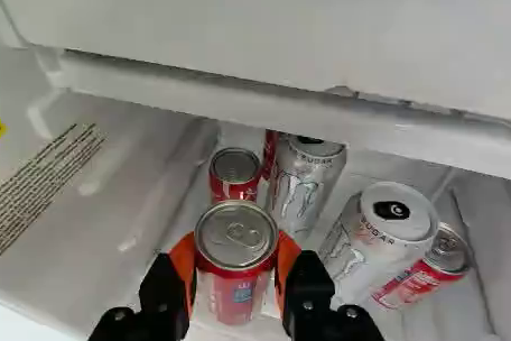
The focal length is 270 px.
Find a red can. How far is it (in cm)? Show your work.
Pixel: (233, 166)
Edges: (210, 175), (259, 175)
Apparent size = 259 − 210 = 49 px
Actual size ≈ 5.1 cm
Distance from the camera = focal length × actual size / apparent size = 270 × 5.1 / 49 = 28.1 cm
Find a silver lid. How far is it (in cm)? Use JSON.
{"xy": [447, 256], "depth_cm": 23.3}
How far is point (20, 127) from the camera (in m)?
0.128
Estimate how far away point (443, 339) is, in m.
0.282
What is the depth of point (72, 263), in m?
0.185
